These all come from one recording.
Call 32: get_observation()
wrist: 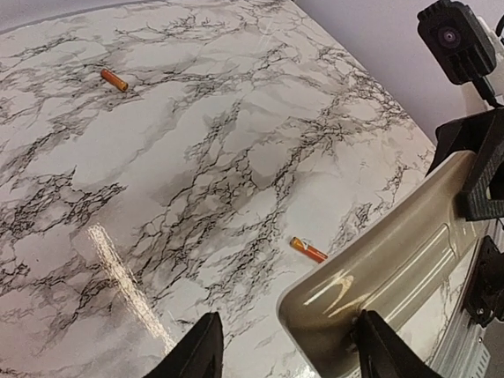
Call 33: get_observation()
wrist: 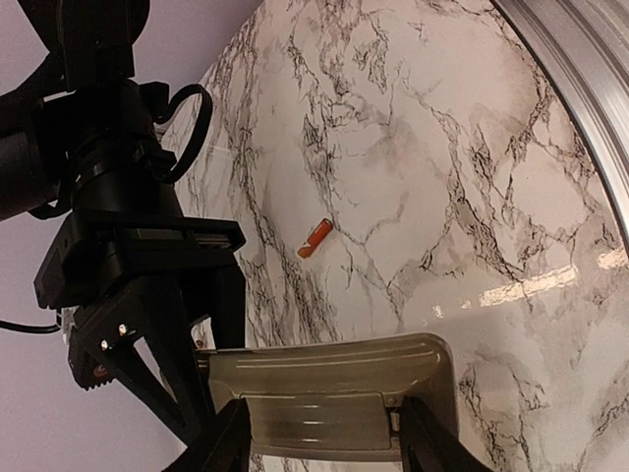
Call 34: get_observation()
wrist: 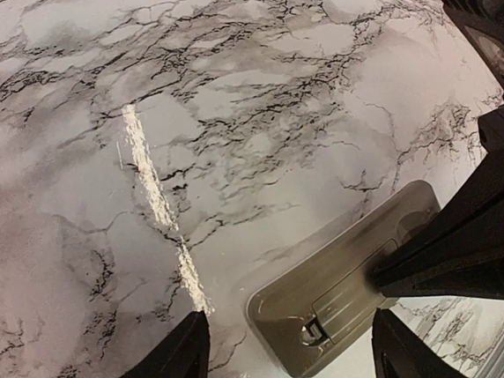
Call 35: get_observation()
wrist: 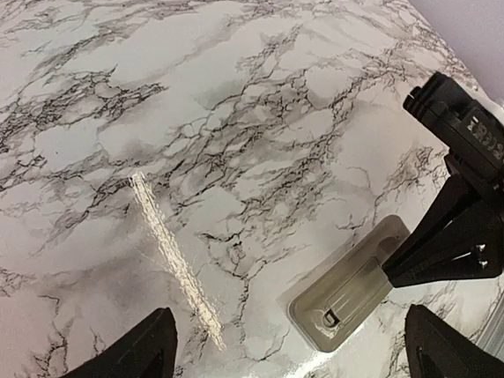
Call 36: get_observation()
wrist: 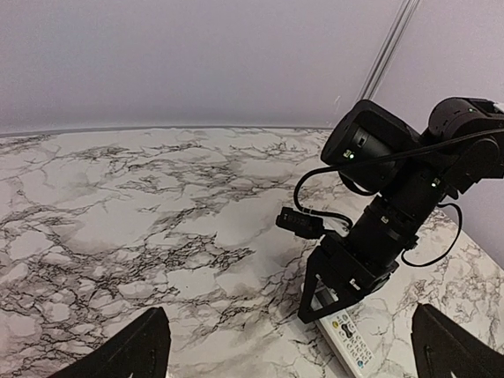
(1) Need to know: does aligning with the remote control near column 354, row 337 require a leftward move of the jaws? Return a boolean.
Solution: False
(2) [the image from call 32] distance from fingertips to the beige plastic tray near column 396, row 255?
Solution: approx 0.047 meters
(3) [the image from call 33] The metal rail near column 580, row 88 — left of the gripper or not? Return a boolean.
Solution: False
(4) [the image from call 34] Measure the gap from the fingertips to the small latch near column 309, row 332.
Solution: roughly 0.025 meters
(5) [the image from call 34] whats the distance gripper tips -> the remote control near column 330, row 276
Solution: The fingertips are 0.037 meters from the remote control near column 330, row 276.
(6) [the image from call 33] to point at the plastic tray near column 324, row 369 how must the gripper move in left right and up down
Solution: 0.000 meters to the right and 0.005 meters up to line up with the plastic tray near column 324, row 369.
